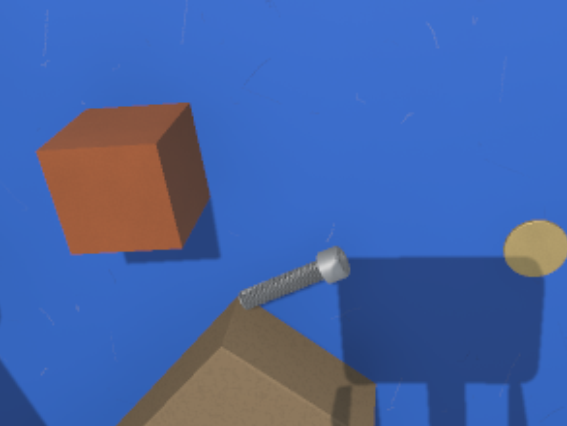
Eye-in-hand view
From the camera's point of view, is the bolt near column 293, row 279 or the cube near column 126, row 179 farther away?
Looks like the bolt.
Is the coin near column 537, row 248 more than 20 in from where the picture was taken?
nope
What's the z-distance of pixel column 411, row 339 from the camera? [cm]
I'd estimate 27.3 cm.
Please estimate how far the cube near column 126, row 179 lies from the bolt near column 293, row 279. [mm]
That's roughly 74 mm.
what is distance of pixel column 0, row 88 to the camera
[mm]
Depth: 247 mm.
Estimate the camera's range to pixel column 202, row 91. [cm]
Roughly 23.6 cm.
